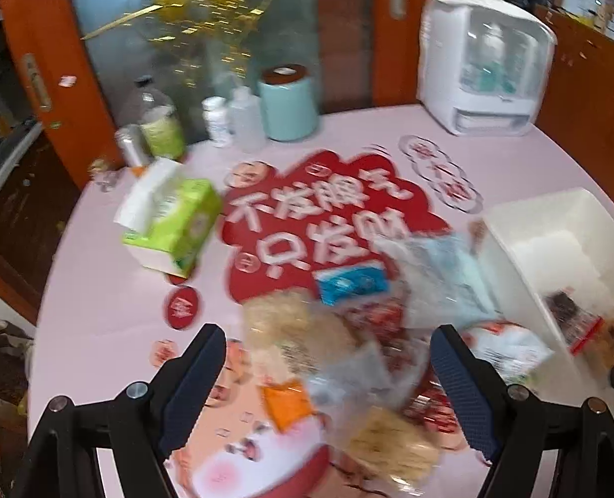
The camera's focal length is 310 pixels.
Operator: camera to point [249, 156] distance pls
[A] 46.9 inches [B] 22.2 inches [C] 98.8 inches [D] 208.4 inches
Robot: [B] 22.2 inches
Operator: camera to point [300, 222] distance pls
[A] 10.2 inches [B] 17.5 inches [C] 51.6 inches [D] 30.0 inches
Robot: [B] 17.5 inches
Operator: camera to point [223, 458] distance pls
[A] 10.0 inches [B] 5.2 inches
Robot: [A] 10.0 inches
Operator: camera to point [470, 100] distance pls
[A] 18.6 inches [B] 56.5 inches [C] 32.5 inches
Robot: [A] 18.6 inches
